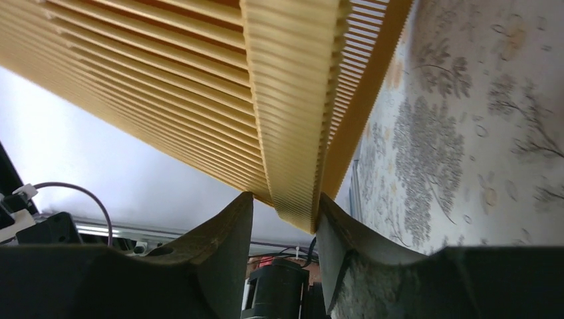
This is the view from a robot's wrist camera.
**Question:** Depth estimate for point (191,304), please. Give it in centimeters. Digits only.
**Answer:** 5.7

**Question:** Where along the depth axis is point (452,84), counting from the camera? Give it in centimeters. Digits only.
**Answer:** 17.1

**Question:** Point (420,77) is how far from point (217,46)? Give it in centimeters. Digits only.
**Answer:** 20.1

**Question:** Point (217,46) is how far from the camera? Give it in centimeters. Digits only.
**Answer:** 8.0

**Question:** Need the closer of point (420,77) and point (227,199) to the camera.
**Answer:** point (420,77)

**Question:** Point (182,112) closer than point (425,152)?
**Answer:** yes

